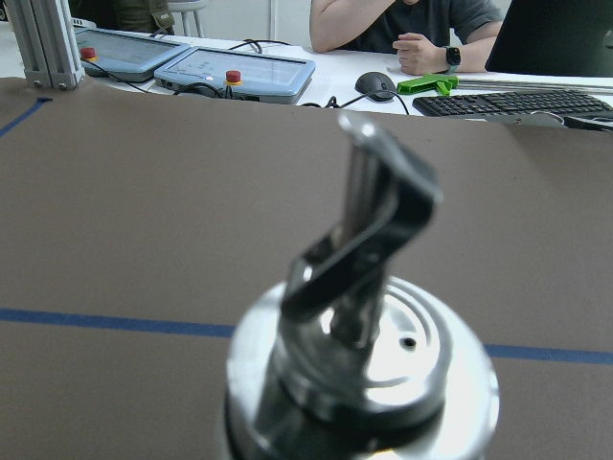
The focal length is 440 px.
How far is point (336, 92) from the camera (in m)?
0.952
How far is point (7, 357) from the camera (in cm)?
26.5
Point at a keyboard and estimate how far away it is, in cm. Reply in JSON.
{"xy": [518, 103], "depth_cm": 93.3}
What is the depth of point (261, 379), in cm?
9.1
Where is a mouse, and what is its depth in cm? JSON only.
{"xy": [377, 83], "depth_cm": 94.9}
